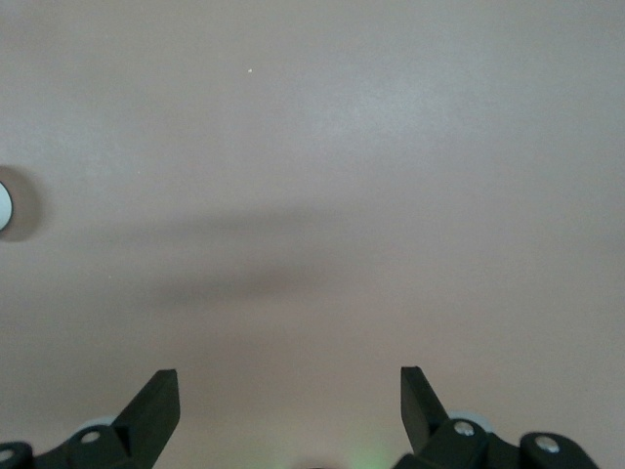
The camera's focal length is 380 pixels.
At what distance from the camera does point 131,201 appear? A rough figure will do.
It's 0.59 metres away.
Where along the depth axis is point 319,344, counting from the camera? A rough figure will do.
I'd say 0.63 metres.
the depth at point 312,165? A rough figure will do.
The camera is 0.57 metres from point 312,165.
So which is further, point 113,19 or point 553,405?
Point 553,405, it's more distant.
